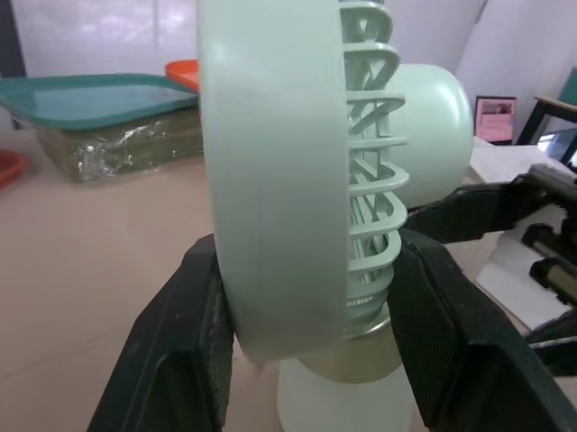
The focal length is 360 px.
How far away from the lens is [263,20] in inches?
2.42

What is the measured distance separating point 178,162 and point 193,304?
0.457 metres

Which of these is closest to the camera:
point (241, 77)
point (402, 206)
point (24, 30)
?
point (241, 77)

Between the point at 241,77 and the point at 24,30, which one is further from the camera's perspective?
the point at 24,30

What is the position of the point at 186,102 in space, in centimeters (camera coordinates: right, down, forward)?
(-12.4, -13.7, 42.7)

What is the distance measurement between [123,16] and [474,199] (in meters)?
0.687

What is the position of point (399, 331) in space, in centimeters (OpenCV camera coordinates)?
(2.5, 2.7, 8.1)

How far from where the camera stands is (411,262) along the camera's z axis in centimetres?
7.5

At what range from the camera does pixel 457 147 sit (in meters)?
0.118

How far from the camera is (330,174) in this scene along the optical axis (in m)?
0.061

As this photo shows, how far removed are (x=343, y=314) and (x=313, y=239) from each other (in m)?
0.019

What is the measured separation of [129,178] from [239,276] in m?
0.418

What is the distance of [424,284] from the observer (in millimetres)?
69

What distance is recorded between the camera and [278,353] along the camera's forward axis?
0.080 m

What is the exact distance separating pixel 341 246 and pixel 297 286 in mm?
11

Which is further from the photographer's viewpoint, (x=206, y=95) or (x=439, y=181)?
(x=439, y=181)

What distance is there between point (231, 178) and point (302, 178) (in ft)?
0.039

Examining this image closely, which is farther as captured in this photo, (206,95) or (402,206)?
(402,206)

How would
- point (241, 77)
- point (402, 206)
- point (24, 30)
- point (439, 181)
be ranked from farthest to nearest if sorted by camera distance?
1. point (24, 30)
2. point (439, 181)
3. point (402, 206)
4. point (241, 77)

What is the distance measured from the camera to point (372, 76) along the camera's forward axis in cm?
7.7

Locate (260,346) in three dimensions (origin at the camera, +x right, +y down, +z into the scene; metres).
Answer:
(-0.006, 0.028, 0.077)

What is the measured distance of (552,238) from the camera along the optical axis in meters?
0.152

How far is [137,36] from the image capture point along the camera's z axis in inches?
25.37
